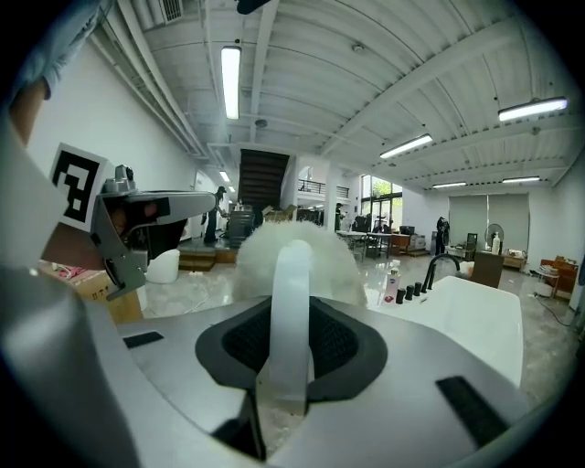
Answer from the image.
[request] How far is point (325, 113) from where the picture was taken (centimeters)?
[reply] 200.4 centimeters
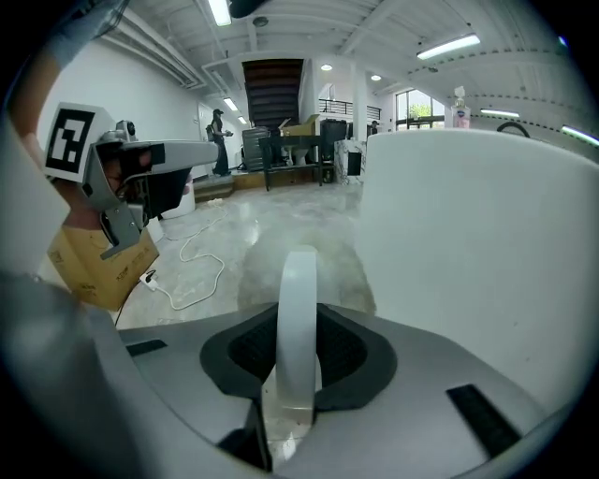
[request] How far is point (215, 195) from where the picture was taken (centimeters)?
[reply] 224.9 centimeters
